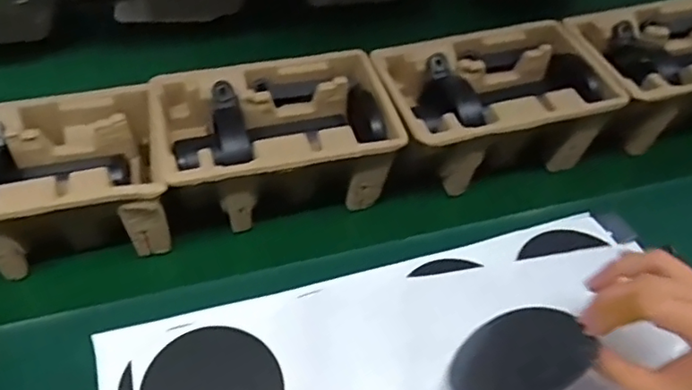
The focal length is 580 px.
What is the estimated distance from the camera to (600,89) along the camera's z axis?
0.611m

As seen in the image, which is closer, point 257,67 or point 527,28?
point 257,67

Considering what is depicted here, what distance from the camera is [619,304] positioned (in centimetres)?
34.6

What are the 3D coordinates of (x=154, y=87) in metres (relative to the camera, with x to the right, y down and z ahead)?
(-0.188, -0.105, 0.565)

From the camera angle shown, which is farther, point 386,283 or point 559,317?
point 386,283

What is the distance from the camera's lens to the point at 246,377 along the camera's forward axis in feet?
1.302

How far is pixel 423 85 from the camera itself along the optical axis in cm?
63.2

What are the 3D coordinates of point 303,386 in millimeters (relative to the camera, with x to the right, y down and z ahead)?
(-29, 130, 388)

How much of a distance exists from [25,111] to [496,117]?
17.73 inches

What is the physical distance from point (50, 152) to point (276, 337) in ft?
0.995

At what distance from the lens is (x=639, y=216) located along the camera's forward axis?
0.611m

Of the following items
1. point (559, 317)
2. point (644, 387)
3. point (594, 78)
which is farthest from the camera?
point (594, 78)

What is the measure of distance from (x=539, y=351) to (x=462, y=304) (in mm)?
74

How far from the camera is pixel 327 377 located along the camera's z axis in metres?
0.392

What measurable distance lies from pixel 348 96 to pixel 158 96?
188mm

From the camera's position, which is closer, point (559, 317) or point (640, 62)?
point (559, 317)

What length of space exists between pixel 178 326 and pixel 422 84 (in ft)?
1.193

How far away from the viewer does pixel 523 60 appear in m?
0.649

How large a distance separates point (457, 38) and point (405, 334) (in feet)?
1.152

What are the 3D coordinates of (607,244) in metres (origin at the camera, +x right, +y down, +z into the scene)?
(0.210, 0.041, 0.486)

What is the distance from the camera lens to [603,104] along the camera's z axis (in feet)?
1.907

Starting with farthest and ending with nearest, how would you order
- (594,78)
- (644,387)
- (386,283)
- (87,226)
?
(594,78)
(87,226)
(386,283)
(644,387)

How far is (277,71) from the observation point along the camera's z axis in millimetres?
602
